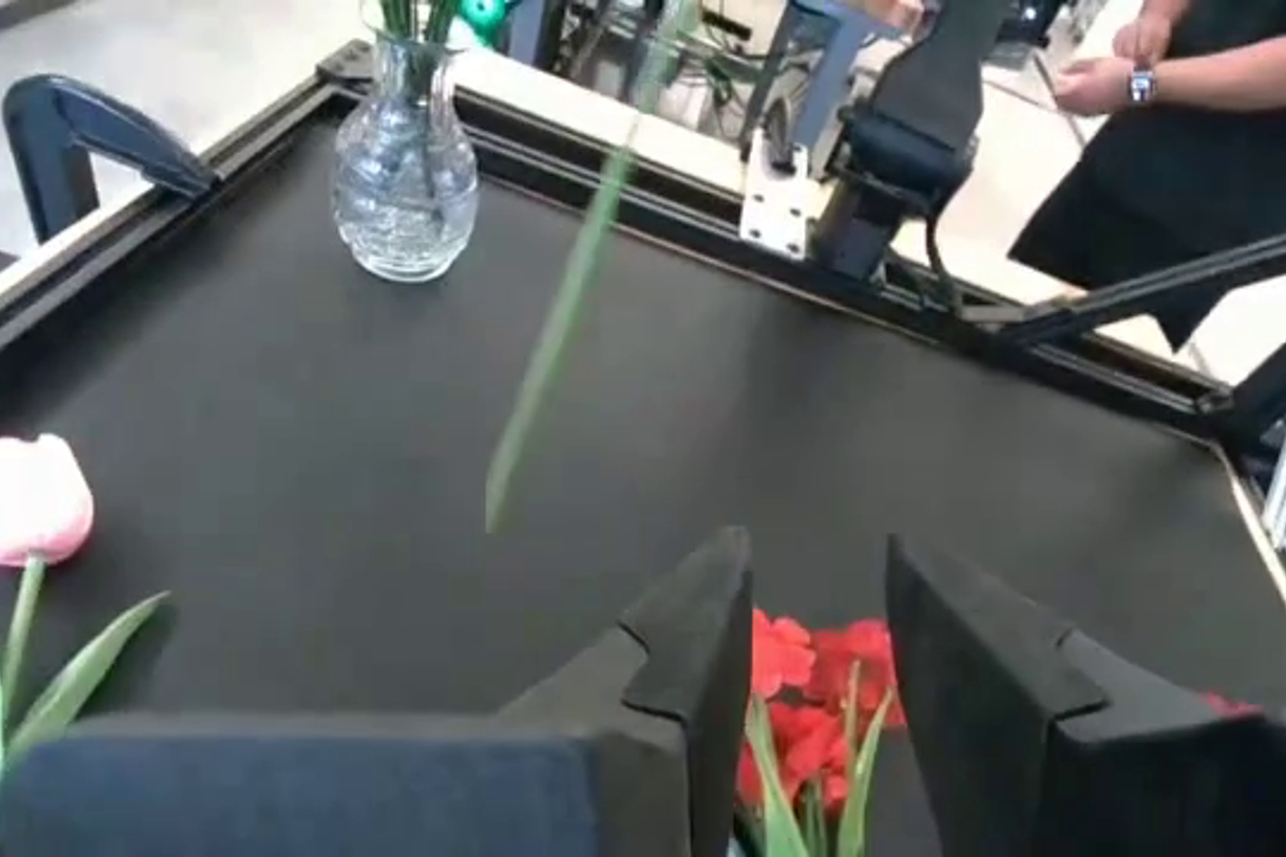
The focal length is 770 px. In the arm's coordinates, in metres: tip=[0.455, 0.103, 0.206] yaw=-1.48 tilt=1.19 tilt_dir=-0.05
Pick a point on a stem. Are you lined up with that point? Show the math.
Stem: at (29, 584)
Going straight down, the gripper lands: below the picture
Gap right in the picture ≈ -0.198 m
Gap up in the picture ≈ 0.082 m
Picture right, in the arm's axes = (cos(yaw), sin(yaw)) = (cos(-1.48), sin(-1.48)) = (0.091, -0.996)
Picture up, in the arm's axes = (-sin(yaw), cos(yaw)) = (0.996, 0.091)
Move = gap right × picture right + gap up × picture up = -0.198 × (0.091, -0.996) + 0.082 × (0.996, 0.091) = (0.064, 0.205) m
New position = tip + move = (0.455, 0.103) + (0.064, 0.205) = (0.519, 0.308) m
Length of the move = √(0.064² + 0.205²) = 0.215 m
Lined up (within 0.02 m)? 0.215 ≥ 0.02, so no
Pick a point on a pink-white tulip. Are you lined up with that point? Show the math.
Pink-white tulip: at (41, 491)
Going straight down, the gripper lands: below the picture
Gap right in the picture ≈ -0.207 m
Gap up in the picture ≈ 0.108 m
Picture right, in the arm's axes = (cos(yaw), sin(yaw)) = (cos(-1.48), sin(-1.48)) = (0.091, -0.996)
Picture up, in the arm's axes = (-sin(yaw), cos(yaw)) = (0.996, 0.091)
Move = gap right × picture right + gap up × picture up = -0.207 × (0.091, -0.996) + 0.108 × (0.996, 0.091) = (0.089, 0.216) m
New position = tip + move = (0.455, 0.103) + (0.089, 0.216) = (0.544, 0.319) m
Length of the move = √(0.089² + 0.216²) = 0.234 m
Lined up (within 0.02 m)? 0.234 ≥ 0.02, so no
